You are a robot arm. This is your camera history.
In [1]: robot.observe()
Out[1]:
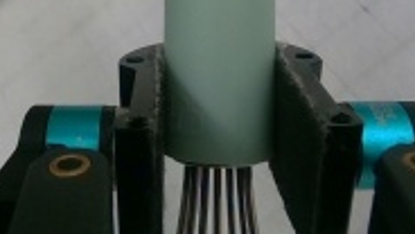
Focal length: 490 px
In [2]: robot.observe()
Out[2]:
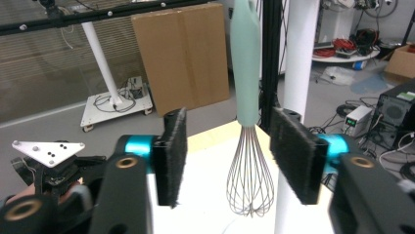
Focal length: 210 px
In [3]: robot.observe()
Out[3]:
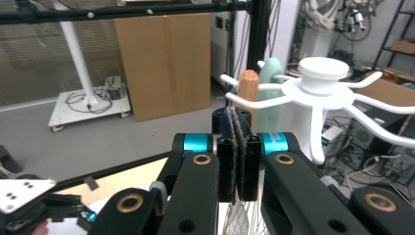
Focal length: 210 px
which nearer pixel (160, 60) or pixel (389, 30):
pixel (160, 60)
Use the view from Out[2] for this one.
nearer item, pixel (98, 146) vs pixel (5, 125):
pixel (98, 146)
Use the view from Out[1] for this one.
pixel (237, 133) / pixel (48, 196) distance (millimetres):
40
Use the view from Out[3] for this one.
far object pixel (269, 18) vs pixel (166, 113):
pixel (166, 113)
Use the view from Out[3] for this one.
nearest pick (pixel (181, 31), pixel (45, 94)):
pixel (181, 31)
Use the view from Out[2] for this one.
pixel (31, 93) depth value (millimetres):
2256
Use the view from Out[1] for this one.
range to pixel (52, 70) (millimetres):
217
